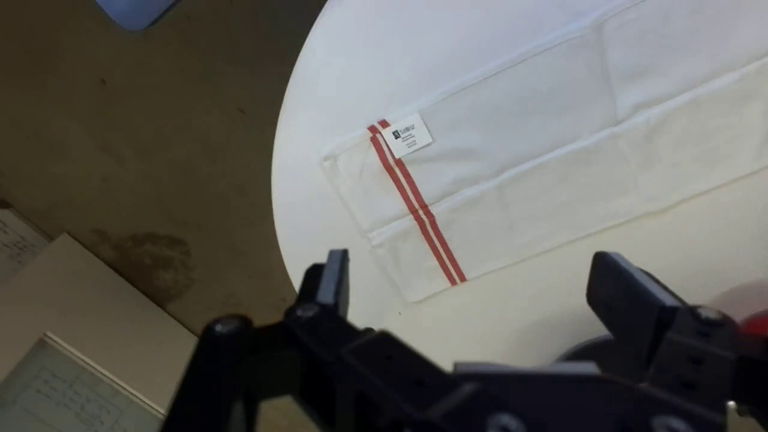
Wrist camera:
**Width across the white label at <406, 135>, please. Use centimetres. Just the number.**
5.1

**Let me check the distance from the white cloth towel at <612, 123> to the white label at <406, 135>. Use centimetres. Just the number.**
25.0

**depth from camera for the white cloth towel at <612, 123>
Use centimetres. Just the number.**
53.5

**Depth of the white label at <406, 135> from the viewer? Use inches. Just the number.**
21.3

